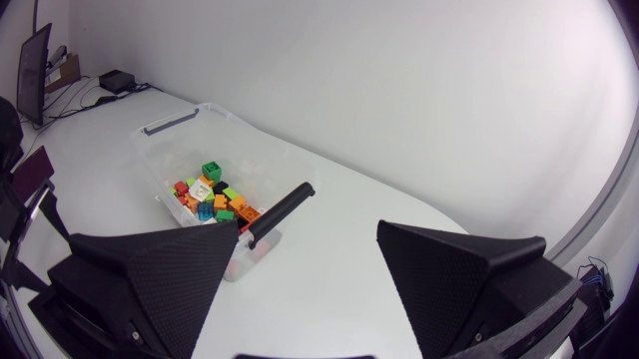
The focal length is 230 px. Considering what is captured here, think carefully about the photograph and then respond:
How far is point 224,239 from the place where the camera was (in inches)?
3.36

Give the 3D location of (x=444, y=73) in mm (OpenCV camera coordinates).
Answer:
(313, -221, 429)

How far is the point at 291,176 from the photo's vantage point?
13.86 inches

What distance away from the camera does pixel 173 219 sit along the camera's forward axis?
38.3cm

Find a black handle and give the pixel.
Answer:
(280, 211)

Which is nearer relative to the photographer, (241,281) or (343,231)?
(241,281)

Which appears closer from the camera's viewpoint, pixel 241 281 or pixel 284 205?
pixel 284 205

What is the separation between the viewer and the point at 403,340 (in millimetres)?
296

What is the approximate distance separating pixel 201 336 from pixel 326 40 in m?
0.653

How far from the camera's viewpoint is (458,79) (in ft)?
1.384

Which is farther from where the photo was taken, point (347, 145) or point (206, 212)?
point (347, 145)

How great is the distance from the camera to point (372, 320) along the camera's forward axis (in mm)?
325

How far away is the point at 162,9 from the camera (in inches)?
22.23

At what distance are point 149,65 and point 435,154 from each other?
114.1cm

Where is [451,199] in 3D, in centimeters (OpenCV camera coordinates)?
(43.2, 9.8, 59.5)

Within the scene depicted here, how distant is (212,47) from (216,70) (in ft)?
0.264

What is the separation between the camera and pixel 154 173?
0.801ft

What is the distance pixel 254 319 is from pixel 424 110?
1.872 feet
